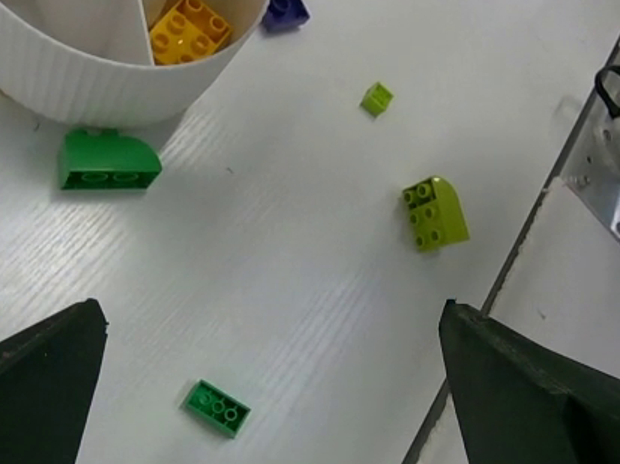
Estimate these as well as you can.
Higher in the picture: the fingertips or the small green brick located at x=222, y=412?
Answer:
In the picture, the fingertips appear higher than the small green brick located at x=222, y=412.
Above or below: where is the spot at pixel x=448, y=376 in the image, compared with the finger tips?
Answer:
The spot at pixel x=448, y=376 appears below the finger tips in the image.
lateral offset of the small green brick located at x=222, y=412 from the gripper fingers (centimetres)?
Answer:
About 3.2 cm to the left.
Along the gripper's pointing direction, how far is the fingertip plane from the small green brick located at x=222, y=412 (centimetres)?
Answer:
The small green brick located at x=222, y=412: 5.2 cm.
